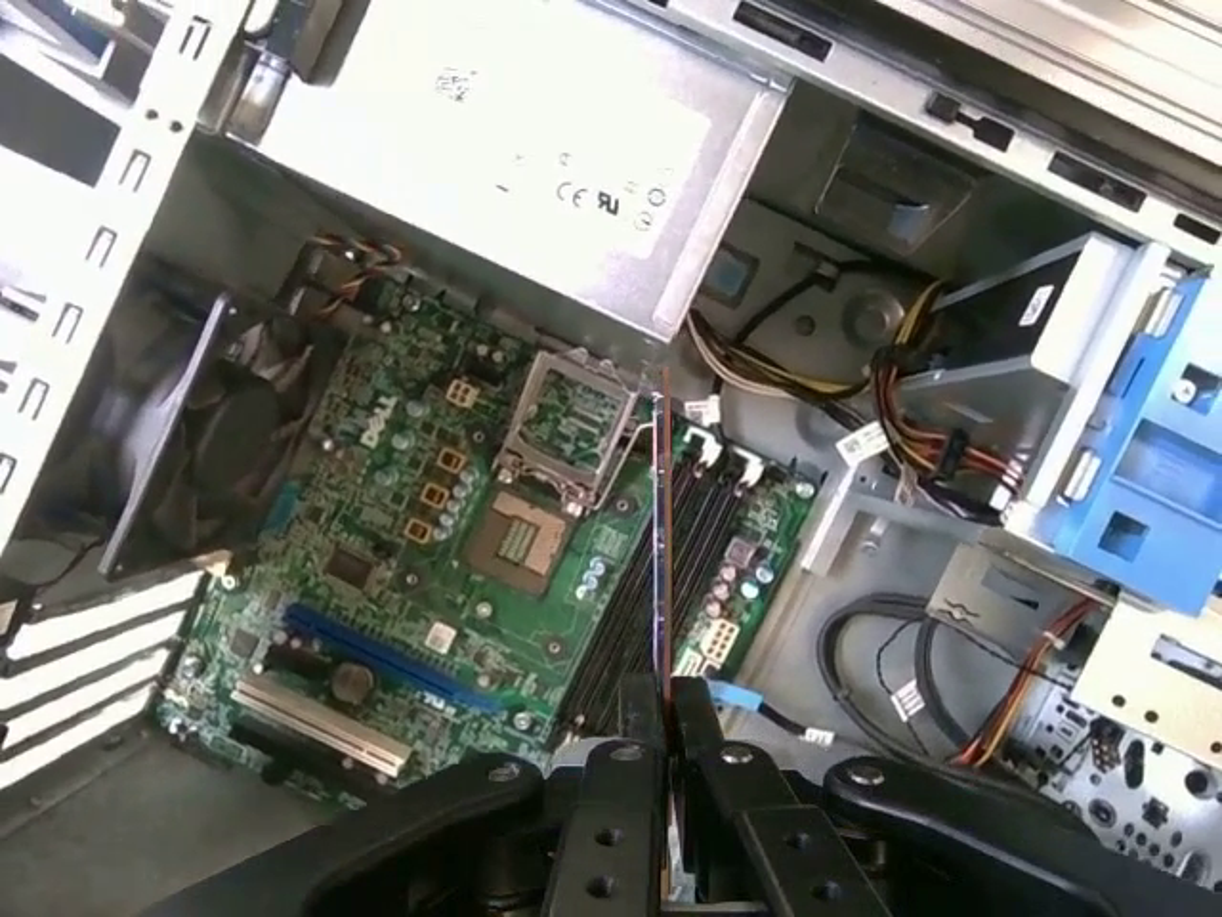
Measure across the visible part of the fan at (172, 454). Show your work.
Real span ≈ 8.8 cm
Endpoints: (119, 573), (242, 300)
Span in the image = √((242 − 119)² + (573 − 300)²) = 299 px
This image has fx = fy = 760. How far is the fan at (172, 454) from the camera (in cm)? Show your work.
Depth = focal length × real span ÷ span in the image = 760 × 8.8 ÷ 299 = 22.4 cm
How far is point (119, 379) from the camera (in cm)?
21.4
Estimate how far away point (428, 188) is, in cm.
21.0
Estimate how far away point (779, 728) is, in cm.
36.9
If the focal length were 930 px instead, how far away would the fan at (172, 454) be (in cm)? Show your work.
Depth = focal length × real span ÷ span in the image = 930 × 8.8 ÷ 299 = 27.4 cm
